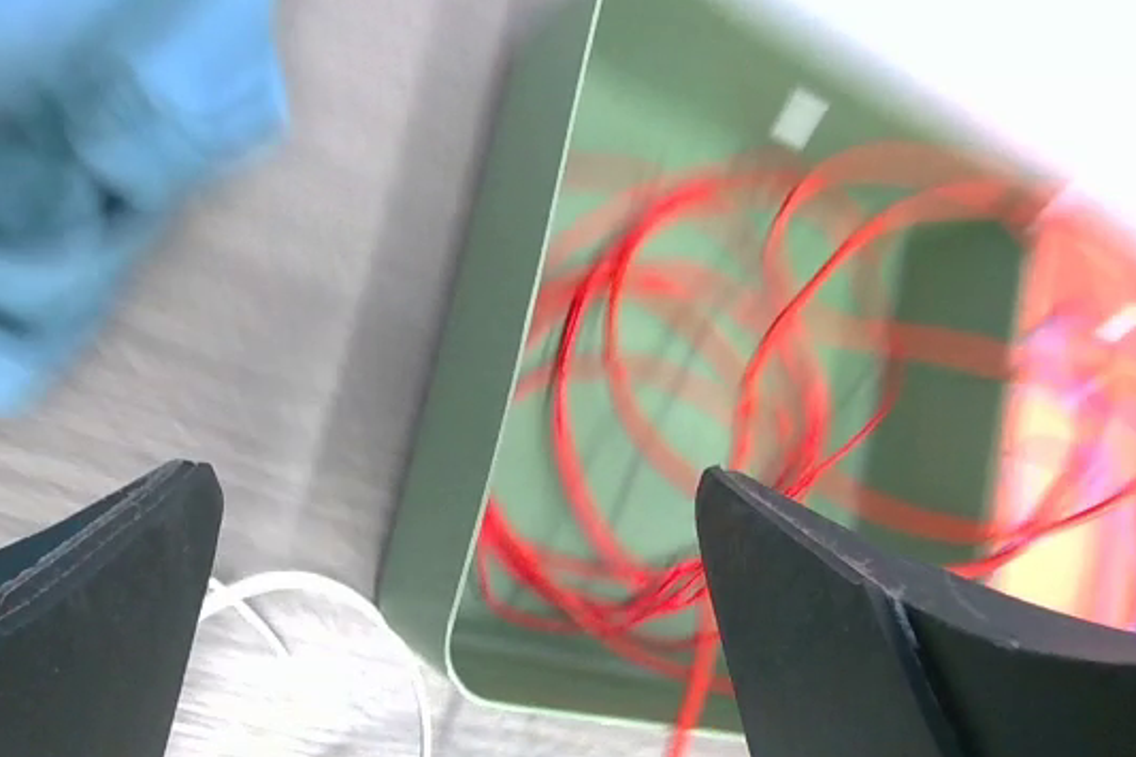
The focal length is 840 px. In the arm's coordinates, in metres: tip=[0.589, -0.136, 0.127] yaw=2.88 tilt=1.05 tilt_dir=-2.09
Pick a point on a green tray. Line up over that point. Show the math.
Green tray: at (670, 69)
Spot straight below the gripper: (313, 490)
Offset right in the picture ≈ 0.103 m
Offset up in the picture ≈ 0.133 m
Picture right, in the arm's axes = (cos(yaw), sin(yaw)) = (cos(2.88), sin(2.88)) = (-0.966, 0.259)
Picture up, in the arm's axes = (-sin(yaw), cos(yaw)) = (-0.259, -0.966)
Move = offset right × picture right + offset up × picture up = 0.103 × (-0.966, 0.259) + 0.133 × (-0.259, -0.966) = (-0.134, -0.102) m
New position = tip + move = (0.589, -0.136) + (-0.134, -0.102) = (0.455, -0.238) m
Length of the move = √((-0.134)² + (-0.102)²) = 0.168 m
Lined up to begin with (within 0.02 m)? 0.168 ≥ 0.02, so no
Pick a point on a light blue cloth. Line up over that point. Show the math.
Light blue cloth: at (35, 52)
Spot straight below the gripper: (313, 490)
Offset right in the picture ≈ -0.074 m
Offset up in the picture ≈ 0.088 m
Picture right, in the arm's axes = (cos(yaw), sin(yaw)) = (cos(2.88), sin(2.88)) = (-0.966, 0.259)
Picture up, in the arm's axes = (-sin(yaw), cos(yaw)) = (-0.259, -0.966)
Move = offset right × picture right + offset up × picture up = -0.074 × (-0.966, 0.259) + 0.088 × (-0.259, -0.966) = (0.049, -0.104) m
New position = tip + move = (0.589, -0.136) + (0.049, -0.104) = (0.638, -0.240) m
Length of the move = √(0.049² + (-0.104)²) = 0.115 m
Lined up to begin with (within 0.02 m)? 0.115 ≥ 0.02, so no
